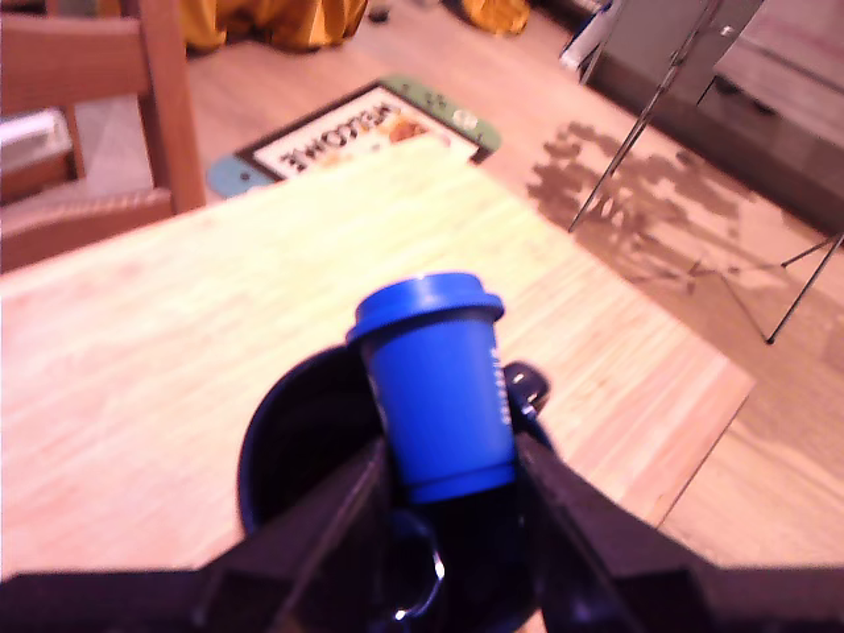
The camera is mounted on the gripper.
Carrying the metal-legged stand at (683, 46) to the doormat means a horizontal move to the left in the frame.
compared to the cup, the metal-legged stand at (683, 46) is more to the right in this shot.
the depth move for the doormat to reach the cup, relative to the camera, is closer
